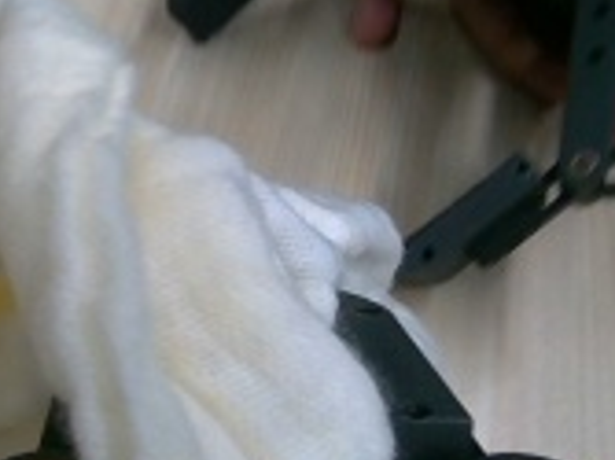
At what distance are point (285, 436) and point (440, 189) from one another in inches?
6.72

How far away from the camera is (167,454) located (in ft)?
0.206

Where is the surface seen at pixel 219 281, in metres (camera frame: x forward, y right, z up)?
(0.073, -0.008, -0.005)

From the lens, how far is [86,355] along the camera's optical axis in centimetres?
6.5

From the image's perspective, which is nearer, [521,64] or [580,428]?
[580,428]

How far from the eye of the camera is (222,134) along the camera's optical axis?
219 millimetres

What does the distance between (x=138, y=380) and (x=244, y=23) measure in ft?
0.650

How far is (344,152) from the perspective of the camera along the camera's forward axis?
0.229 meters

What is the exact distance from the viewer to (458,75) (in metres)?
0.265

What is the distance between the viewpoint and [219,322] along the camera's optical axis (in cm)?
7.1

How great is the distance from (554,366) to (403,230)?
0.165ft

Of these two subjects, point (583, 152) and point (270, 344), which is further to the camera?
point (583, 152)

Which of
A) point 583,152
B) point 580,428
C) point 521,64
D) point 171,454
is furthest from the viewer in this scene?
point 521,64

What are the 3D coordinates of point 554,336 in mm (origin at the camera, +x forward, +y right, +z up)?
(214, 61, -28)

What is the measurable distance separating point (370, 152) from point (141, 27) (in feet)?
0.247

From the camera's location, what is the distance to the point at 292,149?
0.735ft

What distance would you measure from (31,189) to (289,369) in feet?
0.093

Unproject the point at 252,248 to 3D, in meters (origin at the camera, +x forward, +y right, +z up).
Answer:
(0.076, -0.005, -0.002)

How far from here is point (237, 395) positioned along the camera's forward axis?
0.226 ft

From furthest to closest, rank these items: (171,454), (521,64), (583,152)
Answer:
(521,64) > (583,152) > (171,454)

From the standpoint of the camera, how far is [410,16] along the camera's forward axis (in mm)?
275

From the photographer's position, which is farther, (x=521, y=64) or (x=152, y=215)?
(x=521, y=64)

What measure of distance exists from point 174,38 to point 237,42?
0.75 inches
